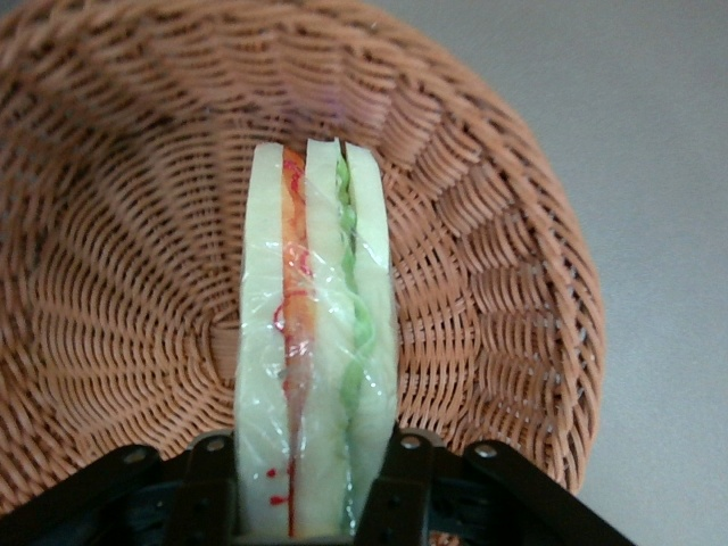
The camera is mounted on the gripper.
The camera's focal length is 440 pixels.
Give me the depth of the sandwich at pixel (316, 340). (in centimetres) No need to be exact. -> The depth is 12 centimetres.
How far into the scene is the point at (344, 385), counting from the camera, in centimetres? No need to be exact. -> About 12 centimetres from the camera.
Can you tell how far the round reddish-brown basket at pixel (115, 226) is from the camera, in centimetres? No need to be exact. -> I'd say 20 centimetres.
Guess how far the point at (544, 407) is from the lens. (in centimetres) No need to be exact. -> I'd estimate 17 centimetres.
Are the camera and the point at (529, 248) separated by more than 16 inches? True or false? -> false
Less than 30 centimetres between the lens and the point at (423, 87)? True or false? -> true
